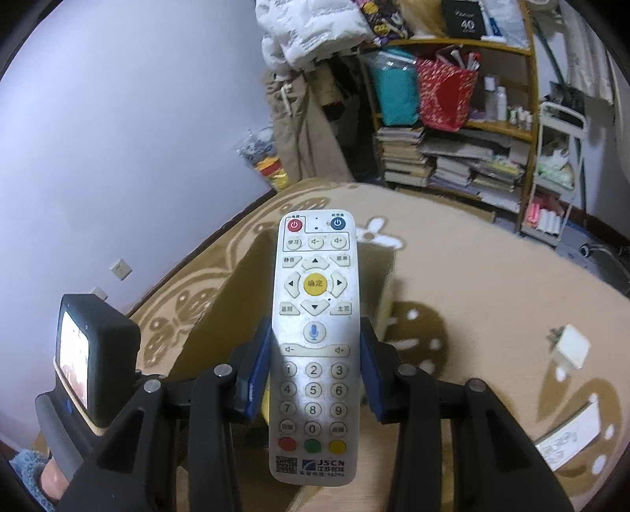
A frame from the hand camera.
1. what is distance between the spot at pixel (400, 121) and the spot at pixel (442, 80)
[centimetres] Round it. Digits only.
28
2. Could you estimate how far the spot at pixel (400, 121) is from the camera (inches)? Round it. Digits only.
32
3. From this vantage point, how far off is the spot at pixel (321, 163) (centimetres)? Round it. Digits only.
111
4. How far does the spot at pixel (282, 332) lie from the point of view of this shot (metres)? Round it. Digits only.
0.11
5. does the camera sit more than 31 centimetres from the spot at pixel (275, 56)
yes
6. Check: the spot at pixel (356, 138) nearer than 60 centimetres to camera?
no
